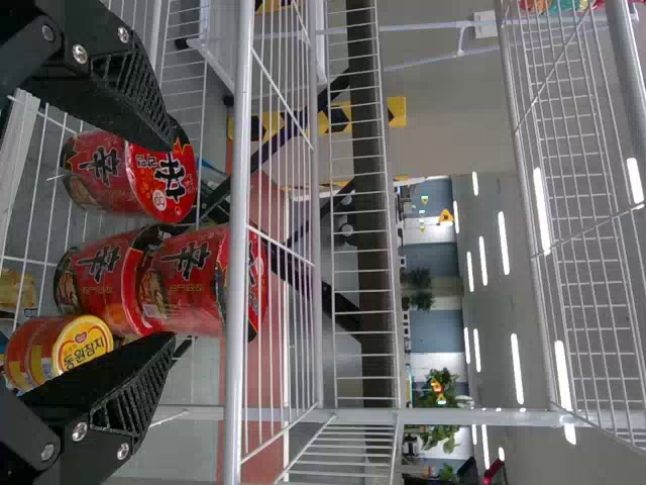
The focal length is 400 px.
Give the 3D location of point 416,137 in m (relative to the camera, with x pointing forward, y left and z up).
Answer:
(1.832, -0.409, 0.472)

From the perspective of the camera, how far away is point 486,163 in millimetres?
2096

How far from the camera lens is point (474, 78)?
1557 mm

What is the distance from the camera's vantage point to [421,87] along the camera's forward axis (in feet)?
5.27

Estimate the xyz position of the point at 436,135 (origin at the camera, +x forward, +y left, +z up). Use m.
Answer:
(1.810, -0.497, 0.476)

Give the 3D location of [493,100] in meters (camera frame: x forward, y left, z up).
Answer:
(1.556, -0.651, 0.551)

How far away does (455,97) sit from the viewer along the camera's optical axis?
1.58 m

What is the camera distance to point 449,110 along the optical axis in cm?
159.6

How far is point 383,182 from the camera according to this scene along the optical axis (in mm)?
486

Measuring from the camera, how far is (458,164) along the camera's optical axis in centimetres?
211.0

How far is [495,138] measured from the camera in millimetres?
1832

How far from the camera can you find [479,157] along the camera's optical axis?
2.03 metres
